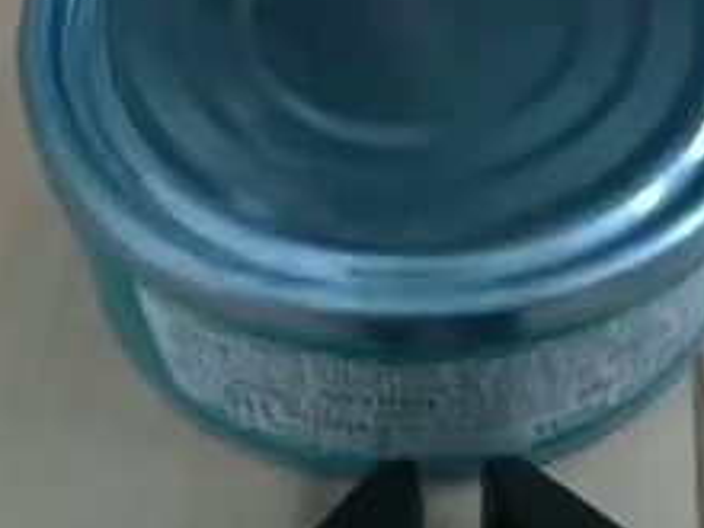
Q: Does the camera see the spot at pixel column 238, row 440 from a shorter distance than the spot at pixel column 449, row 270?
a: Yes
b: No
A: b
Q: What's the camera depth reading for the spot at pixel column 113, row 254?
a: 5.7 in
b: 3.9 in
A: b
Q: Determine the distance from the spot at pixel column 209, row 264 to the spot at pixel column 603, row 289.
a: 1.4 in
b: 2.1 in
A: a
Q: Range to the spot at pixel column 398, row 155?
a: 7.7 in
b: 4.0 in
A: b
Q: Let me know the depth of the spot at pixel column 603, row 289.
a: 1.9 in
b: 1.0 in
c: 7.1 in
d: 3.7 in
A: d
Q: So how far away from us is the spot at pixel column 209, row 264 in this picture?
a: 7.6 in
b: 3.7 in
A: b
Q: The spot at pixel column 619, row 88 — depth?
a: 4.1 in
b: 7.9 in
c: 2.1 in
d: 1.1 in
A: a
